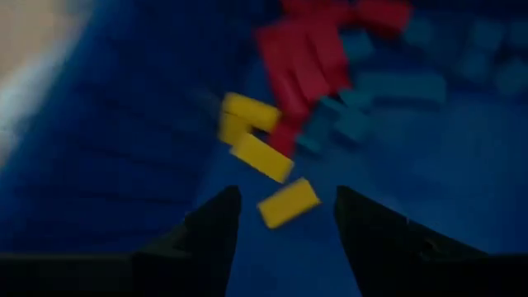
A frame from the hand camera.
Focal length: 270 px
Question: If an outpainting tool extended the scene outward past the blue block at (x=488, y=30), away from the yellow block at (x=294, y=200), which border would grow, right or left?
Answer: right

Question: Which way, leftward or rightward in the camera's view, must the yellow block at (x=294, y=200) be slid to knock into the blue block at (x=488, y=30)?
Answer: rightward

